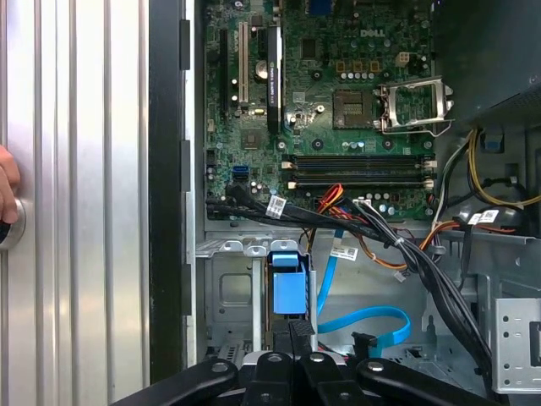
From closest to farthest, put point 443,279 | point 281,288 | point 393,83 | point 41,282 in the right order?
1. point 281,288
2. point 443,279
3. point 393,83
4. point 41,282

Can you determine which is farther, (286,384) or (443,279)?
(443,279)

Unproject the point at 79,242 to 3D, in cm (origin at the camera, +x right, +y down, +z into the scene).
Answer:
(-21.4, 4.0, 37.6)

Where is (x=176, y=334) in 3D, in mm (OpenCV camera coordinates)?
(-55, 76, 199)

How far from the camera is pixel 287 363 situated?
0.11m

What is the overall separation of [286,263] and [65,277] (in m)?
0.29

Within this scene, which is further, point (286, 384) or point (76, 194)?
point (76, 194)

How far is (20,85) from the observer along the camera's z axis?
37.8cm

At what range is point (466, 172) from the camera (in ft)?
1.19

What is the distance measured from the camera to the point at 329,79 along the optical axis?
0.36 m

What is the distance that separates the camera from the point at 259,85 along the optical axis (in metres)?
0.36

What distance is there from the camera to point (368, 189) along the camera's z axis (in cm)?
35.3

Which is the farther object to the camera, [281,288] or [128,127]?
[128,127]

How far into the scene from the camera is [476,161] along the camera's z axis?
1.202ft

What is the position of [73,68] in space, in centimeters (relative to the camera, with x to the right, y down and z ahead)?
(-22.3, -15.7, 37.9)

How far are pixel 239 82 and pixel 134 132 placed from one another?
13.3 cm

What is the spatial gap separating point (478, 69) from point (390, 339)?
0.817 ft

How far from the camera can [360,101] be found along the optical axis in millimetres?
357

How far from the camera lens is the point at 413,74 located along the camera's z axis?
1.171 ft

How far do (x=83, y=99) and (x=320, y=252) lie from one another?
319mm

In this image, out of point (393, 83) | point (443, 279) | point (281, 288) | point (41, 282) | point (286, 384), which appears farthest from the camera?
point (41, 282)

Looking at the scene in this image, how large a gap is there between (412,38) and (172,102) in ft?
0.95

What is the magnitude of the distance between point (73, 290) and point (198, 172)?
8.13 inches
